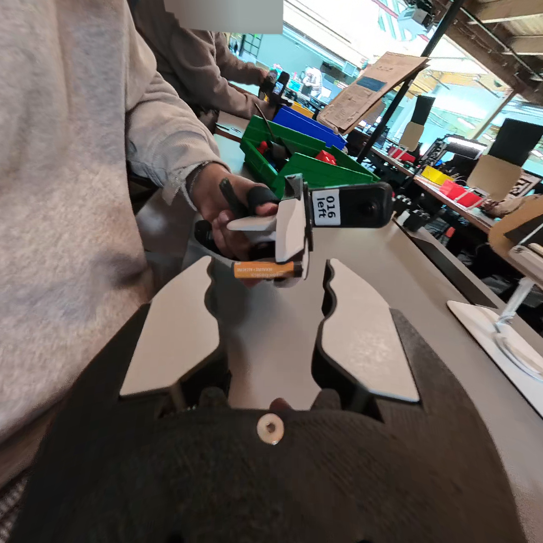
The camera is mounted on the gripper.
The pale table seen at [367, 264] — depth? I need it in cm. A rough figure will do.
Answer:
44
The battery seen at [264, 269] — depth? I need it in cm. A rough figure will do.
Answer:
14
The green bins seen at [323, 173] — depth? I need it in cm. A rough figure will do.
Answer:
48
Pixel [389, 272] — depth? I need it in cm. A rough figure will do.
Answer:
45
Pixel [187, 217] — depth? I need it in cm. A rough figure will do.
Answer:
34
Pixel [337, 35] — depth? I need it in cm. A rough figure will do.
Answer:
483
